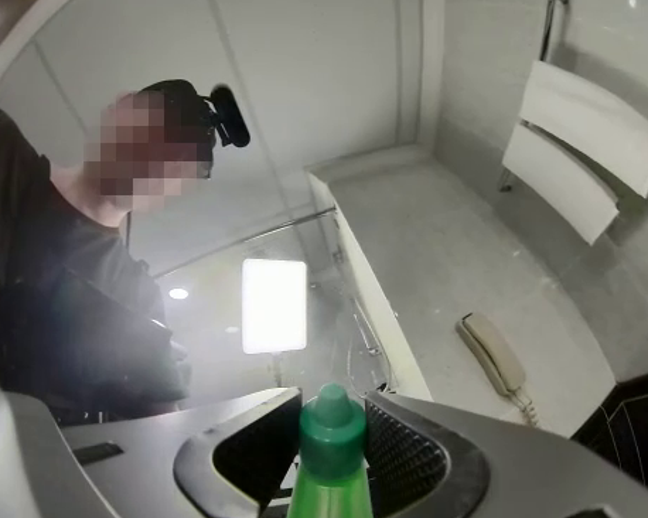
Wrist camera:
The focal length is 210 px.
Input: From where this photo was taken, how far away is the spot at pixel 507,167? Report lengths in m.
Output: Close to 0.519 m.
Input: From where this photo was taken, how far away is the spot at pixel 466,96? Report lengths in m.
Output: Close to 0.635 m.
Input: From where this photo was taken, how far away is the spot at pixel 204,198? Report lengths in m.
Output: Close to 0.949 m.
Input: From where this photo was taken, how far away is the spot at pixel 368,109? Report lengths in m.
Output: Close to 0.831 m.
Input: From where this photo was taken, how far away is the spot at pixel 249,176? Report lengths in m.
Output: Close to 0.936 m.
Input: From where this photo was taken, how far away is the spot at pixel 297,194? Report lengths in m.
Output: Close to 1.078 m.
